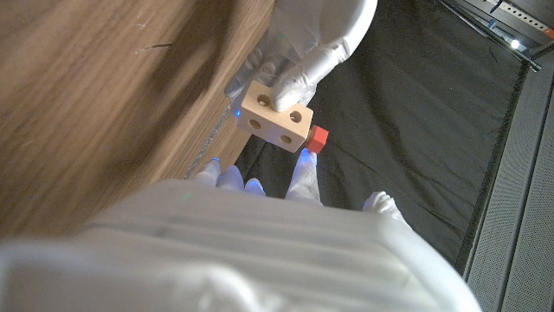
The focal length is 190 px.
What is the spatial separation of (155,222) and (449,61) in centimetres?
110.5

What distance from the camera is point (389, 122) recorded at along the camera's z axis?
0.721 metres

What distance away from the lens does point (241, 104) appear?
0.524 ft

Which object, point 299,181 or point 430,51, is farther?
point 430,51

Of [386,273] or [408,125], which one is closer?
[386,273]

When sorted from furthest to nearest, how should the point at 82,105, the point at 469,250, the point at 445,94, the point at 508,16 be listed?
the point at 508,16 → the point at 445,94 → the point at 469,250 → the point at 82,105

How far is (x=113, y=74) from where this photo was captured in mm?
149

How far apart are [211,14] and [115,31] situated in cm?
10.9

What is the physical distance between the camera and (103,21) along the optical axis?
0.416 ft

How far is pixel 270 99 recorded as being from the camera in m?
0.166

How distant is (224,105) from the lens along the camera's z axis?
1.155 ft

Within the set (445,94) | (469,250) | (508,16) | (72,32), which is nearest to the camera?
(72,32)

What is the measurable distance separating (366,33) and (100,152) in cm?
91.8

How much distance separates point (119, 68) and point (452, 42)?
3.720ft

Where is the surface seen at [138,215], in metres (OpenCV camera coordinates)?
(-0.050, 0.017, 0.067)

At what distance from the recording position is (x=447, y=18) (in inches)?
32.16

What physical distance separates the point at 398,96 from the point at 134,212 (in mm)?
880

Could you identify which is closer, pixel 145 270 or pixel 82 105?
pixel 145 270

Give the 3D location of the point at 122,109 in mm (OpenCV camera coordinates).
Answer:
(-140, -43, 170)

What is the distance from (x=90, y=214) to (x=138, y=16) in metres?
0.179

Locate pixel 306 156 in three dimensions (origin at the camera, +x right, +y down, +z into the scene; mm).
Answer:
(24, -5, 173)

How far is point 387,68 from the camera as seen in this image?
756 millimetres

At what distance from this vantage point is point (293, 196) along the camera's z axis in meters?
0.121
